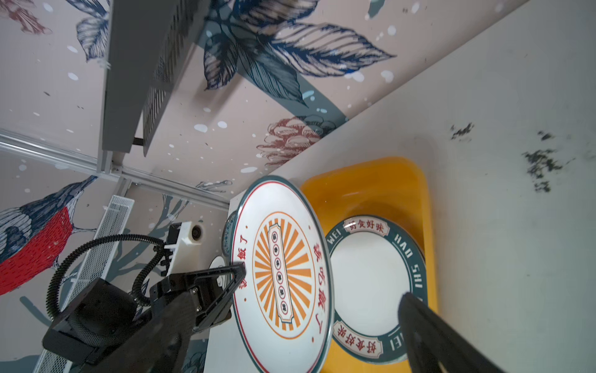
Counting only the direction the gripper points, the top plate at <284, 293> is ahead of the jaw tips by seventy-seven millimetres.
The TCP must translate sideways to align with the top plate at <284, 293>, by thirteen millimetres to the left.
